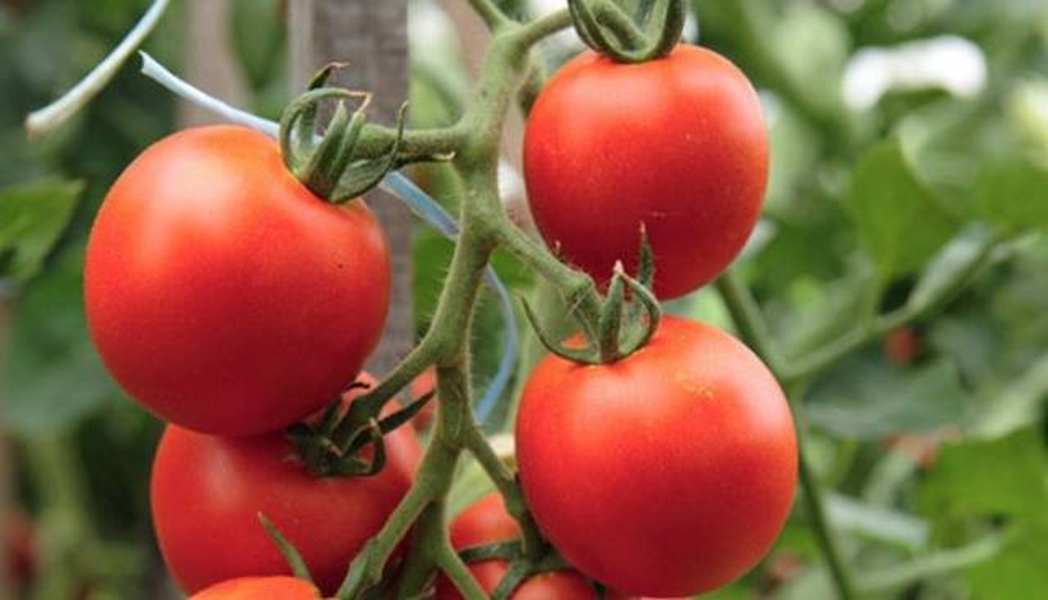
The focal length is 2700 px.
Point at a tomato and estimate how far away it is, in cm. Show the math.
Location: (233, 284)
Endpoints: (118, 182), (347, 382)
Span in pixels = √((347 - 118)² + (382 - 182)²) = 304 px
Physical span ≈ 6.0 cm
Distance = focal length × physical span / span in pixels = 2700 × 6.0 / 304 = 53.3 cm
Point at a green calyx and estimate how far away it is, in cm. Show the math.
Location: (349, 436)
Endpoints: (298, 456), (433, 397)
Span in pixels = √((433 - 298)² + (456 - 397)²) = 147 px
Physical span ≈ 3.1 cm
Distance = focal length × physical span / span in pixels = 2700 × 3.1 / 147 = 56.9 cm
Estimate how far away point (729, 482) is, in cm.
53.3
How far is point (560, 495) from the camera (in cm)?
53.8
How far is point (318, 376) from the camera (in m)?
0.546
